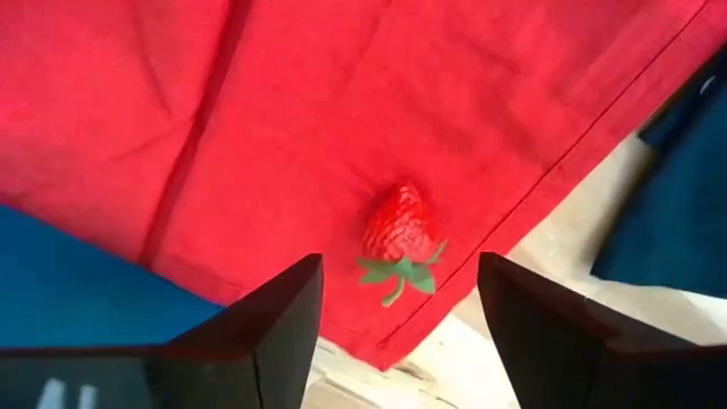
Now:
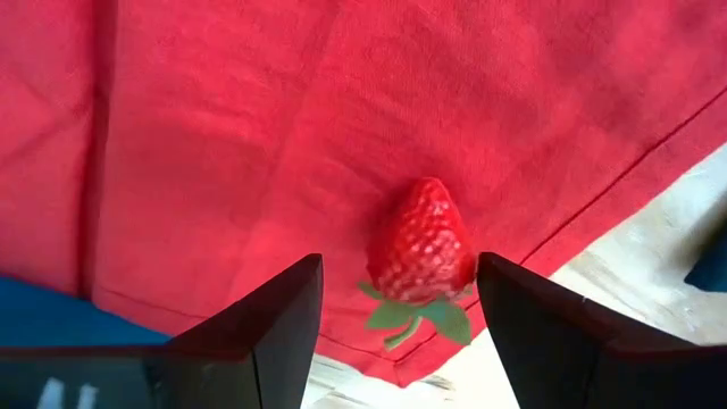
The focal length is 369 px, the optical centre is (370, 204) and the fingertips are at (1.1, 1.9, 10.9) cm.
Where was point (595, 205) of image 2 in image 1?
[519, 208]
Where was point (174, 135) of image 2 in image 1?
[244, 142]
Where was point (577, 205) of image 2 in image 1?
[507, 207]
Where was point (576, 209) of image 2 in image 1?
[507, 211]
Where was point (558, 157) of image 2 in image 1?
[490, 172]
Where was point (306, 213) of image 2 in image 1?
[319, 203]
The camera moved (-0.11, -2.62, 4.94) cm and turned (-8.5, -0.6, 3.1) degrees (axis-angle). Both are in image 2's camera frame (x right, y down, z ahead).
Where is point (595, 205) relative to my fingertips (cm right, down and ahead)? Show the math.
In image 1: (519, 208)
Lens distortion: small
With the camera's turn undone = (519, 208) rotated by (8.5, 0.6, -3.1) degrees = (524, 145)
Disparity in x = 524 − 595 = -71 px
Pixels from centre = 524 − 370 = 154 px
Depth = (focal length × move right − pixels from centre × move ahead) ÷ disparity = (369 × (-0.11) − 154 × 4.94) ÷ (-71) = (-40.59 − 760.76) ÷ (-71) = -801.35 ÷ (-71) = 11.3 cm
Right of the camera = (x − centre x) × depth ÷ focal length = (595 − 370) × 11.3 ÷ 369 = 6.9 cm
Down from the camera = (y − centre y) × depth ÷ focal length = (205 − 204) × 11.3 ÷ 369 = 0.0 cm
From the fingertips = (right, down, depth) − fingertips = (6.9, 0.0, 11.3) − (1.1, 1.9, 10.9) = (5.8, -1.9, 0.4) cm
Would closing now pinch that exact spot? no
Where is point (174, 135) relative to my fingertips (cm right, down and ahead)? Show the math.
In image 1: (244, 142)
Lens distortion: small
With the camera's turn undone = (244, 142) rotated by (8.5, 0.6, -3.1) degrees = (239, 91)
Disparity in x = 239 − 174 = 65 px
Pixels from centre = 239 − 370 = -131 px
Depth = (focal length × move right − pixels from centre × move ahead) ÷ disparity = (369 × (-0.11) − (-131) × 4.94) ÷ 65 = (-40.59 − (-647.14)) ÷ 65 = 606.55 ÷ 65 = 9.3 cm
Right of the camera = (x − centre x) × depth ÷ focal length = (174 − 370) × 9.3 ÷ 369 = -4.9 cm
Down from the camera = (y − centre y) × depth ÷ focal length = (135 − 204) × 9.3 ÷ 369 = -1.7 cm
From the fingertips = (right, down, depth) − fingertips = (-4.9, -1.7, 9.3) − (1.1, 1.9, 10.9) = (-6.0, -3.6, -1.6) cm
Would closing now pinch that exact spot? no
